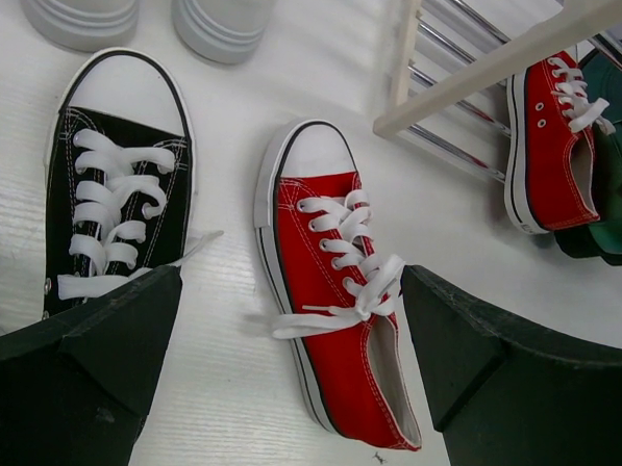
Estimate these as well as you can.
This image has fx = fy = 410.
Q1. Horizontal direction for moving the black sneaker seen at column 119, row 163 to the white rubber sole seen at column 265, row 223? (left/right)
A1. right

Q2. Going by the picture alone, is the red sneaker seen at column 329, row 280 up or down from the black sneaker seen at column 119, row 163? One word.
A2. down

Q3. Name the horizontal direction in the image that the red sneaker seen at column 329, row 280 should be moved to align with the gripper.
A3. left

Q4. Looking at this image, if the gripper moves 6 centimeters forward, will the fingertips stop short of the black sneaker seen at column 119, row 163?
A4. yes

